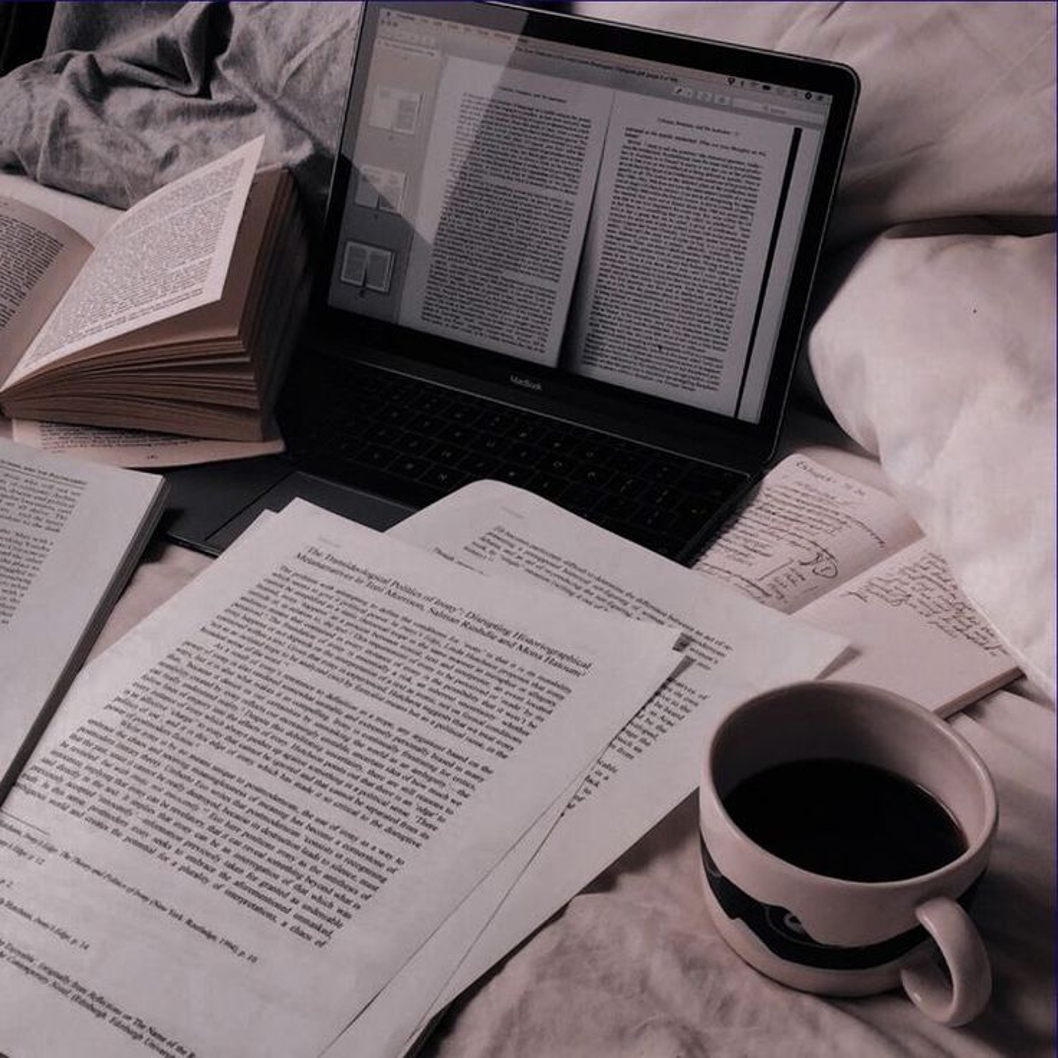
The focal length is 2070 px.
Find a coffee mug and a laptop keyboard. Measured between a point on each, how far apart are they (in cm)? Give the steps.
Coffee mug: at (848, 845), depth ≈ 77.1 cm
Laptop keyboard: at (513, 453), depth ≈ 106.3 cm
Gap in the image plane ≈ 20.2 cm
Depth gap = 106.3 - 77.1 = 29.2 cm
Distance = sqrt(gap in the image plane^2 + depth gap^2) = sqrt(20.2^2 + 29.2^2) = 35.5 cm
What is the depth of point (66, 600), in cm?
94.1
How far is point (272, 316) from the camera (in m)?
1.11
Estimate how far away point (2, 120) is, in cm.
129.0
